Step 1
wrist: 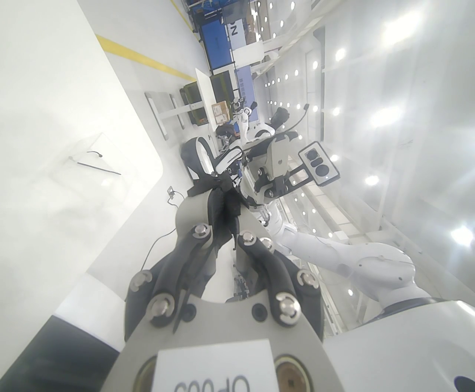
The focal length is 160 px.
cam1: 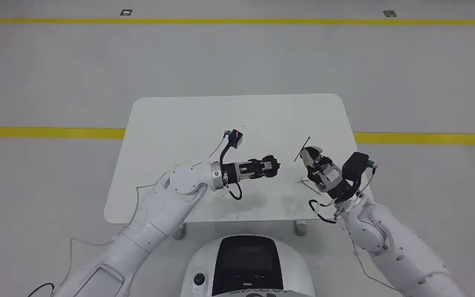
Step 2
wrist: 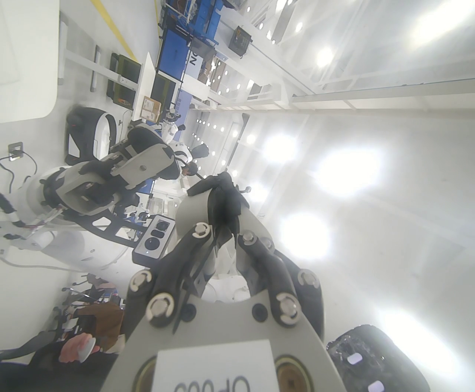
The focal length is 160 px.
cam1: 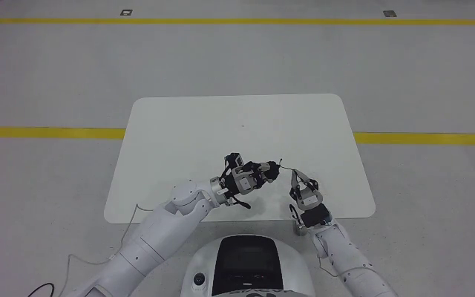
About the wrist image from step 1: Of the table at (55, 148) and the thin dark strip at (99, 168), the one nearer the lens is the table.
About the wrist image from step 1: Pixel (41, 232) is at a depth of 21.0 cm.
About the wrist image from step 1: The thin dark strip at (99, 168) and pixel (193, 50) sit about 527.2 cm from each other.
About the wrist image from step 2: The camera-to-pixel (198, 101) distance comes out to 655.6 cm.
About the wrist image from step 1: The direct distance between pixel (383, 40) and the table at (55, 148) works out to 503.3 cm.
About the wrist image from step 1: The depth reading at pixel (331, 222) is 514.3 cm.
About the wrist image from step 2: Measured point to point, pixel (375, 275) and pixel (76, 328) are 528.7 cm apart.
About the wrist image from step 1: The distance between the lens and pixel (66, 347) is 44.3 cm.
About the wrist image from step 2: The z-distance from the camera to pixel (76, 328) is 272.9 cm.
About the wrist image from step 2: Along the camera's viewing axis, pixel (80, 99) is 175.4 cm out.
